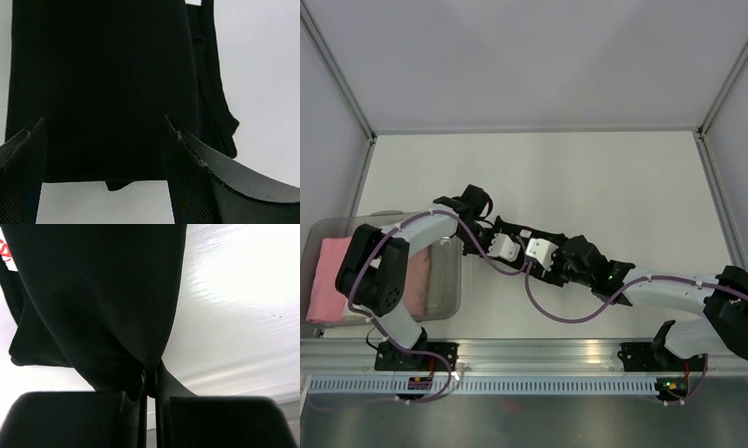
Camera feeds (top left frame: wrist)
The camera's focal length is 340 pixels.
In this picture, how far from the camera is the black shirt at pixel (100,26), in centimeters? No need to be exact.
Answer: 18 centimeters
What's the z-distance of pixel (17,223) from the camera, in centimeters? No need to be exact.
Answer: 10 centimeters
Pixel (191,11) nearer to the lens than pixel (123,45)? Write 1 for yes and 0 for no.
Answer: 0
Compute the depth of pixel (165,156) in camera coordinates. (in centimeters) No need to be exact.
Answer: 14 centimeters
Give the depth of pixel (20,31) relative to the camera. (in centimeters) No need to be exact.
Answer: 17 centimeters
